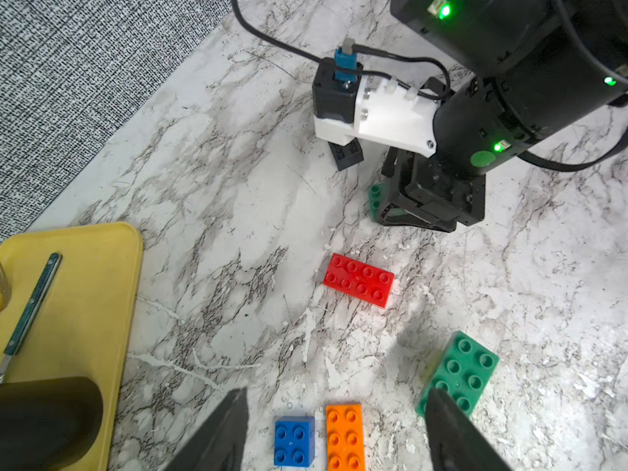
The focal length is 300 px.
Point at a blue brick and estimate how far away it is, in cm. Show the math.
Location: (294, 440)
Opposite edges: (274, 441), (314, 442)
Size in pixels = √((314 − 274)² + (442 − 441)²) = 40 px
Physical size ≈ 3.4 cm
Depth = focal length × physical size ÷ size in pixels = 300 × 3.4 ÷ 40 = 25.5 cm
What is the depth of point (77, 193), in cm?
38.5
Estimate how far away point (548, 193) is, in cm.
28.7
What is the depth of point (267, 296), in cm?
30.5
